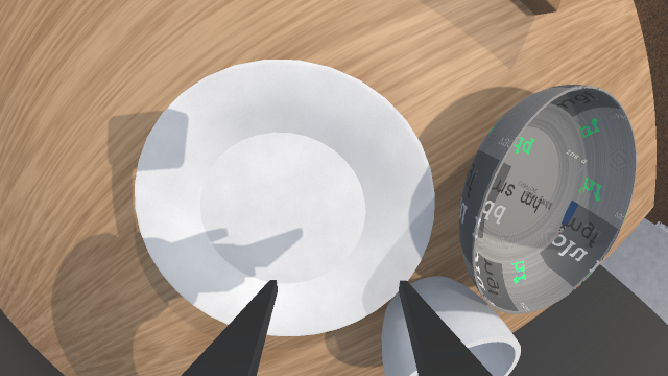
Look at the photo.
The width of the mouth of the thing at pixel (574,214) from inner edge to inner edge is 15.7cm.
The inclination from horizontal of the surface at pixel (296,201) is 0°.
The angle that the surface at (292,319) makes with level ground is 23°.
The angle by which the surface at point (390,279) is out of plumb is 67°.
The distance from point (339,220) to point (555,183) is 18.7cm.
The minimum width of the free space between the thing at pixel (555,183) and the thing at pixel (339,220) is 1.6cm.
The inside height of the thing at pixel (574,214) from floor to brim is 6.1cm.
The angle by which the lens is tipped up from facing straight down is 21°.
